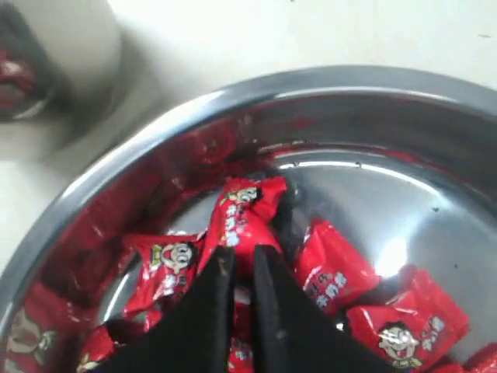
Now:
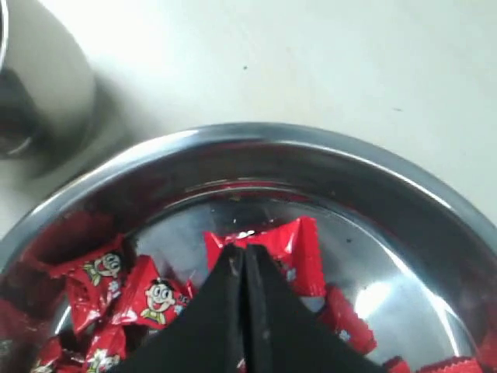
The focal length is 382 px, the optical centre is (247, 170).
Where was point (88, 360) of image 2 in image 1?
hidden
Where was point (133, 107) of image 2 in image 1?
[167, 60]
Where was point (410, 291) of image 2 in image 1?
out of view
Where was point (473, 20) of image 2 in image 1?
out of view
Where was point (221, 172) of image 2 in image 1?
[279, 135]
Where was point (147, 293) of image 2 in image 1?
hidden
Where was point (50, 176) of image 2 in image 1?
[79, 147]
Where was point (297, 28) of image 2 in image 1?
out of view
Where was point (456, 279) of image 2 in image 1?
out of view
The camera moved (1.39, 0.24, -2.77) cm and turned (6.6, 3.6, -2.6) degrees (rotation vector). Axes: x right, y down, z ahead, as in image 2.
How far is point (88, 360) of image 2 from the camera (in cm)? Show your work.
In image 1: hidden, so can't triangulate
Estimated depth ≈ 15.0 cm
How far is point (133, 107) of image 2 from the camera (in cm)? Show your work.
In image 1: (167, 60)
Lens distortion: small
Corrected for the turn = (167, 60) rotated by (-6.6, -3.6, 2.6) degrees = (148, 101)
Shift in x = 148 − 133 = 15 px
Pixels from centre = 148 − 247 = -99 px
Depth = (focal length × move right − pixels from centre × move ahead) / shift = (382 × 1.39 − (-99) × (-2.77)) / 15 = (530.98 − 274.23) / 15 = 256.75 / 15 = 17.1 cm
